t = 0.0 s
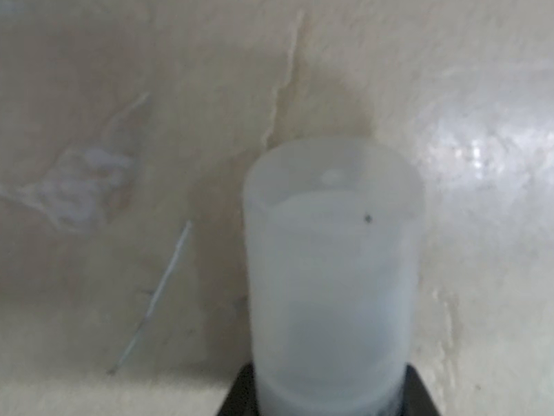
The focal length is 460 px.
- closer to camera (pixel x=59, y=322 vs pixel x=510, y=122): pixel x=510, y=122
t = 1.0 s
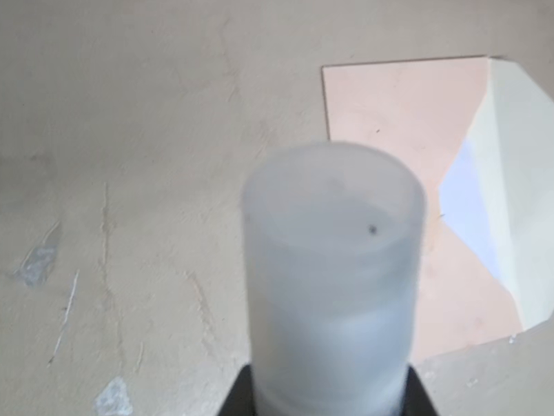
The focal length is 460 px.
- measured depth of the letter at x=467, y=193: 10.8 inches
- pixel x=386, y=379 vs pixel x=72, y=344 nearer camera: pixel x=386, y=379
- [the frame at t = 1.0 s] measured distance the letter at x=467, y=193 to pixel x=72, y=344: 8.8 inches
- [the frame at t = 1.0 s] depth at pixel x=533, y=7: 11.0 inches
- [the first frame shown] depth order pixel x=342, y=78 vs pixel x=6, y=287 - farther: pixel x=6, y=287
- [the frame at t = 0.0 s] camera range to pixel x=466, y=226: 3.2 inches
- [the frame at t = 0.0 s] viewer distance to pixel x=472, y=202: 3.1 inches
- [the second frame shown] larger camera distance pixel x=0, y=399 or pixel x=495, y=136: pixel x=495, y=136
